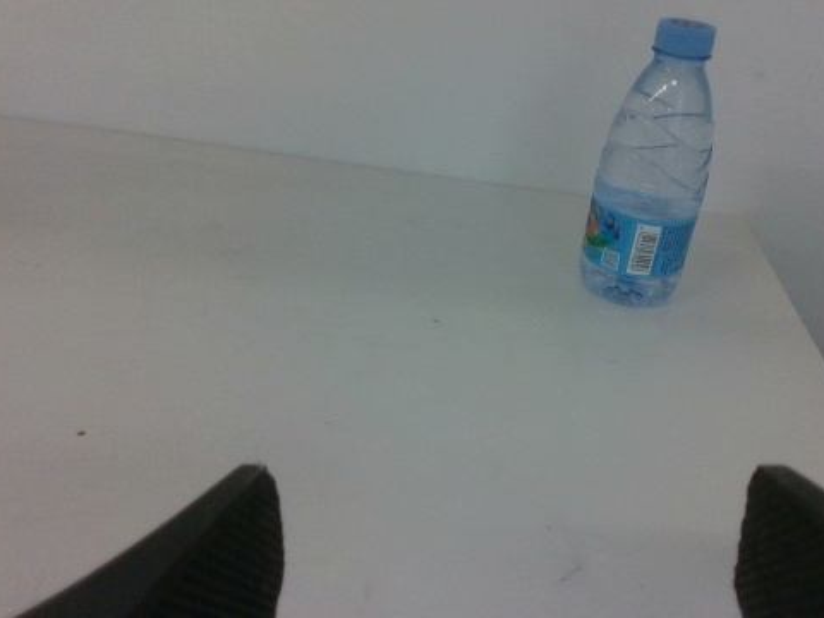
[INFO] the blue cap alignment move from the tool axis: Right by 0.104 m and up by 0.063 m.
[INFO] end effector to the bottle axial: 0.345 m.
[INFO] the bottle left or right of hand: Right.
